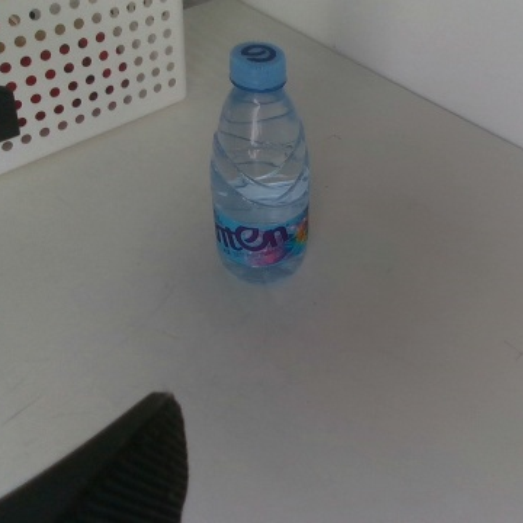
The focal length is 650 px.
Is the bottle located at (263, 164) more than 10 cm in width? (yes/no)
no

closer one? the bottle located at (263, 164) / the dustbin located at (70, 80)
The bottle sits closer.

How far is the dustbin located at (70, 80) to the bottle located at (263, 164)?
About 22.3 cm, straight-line.

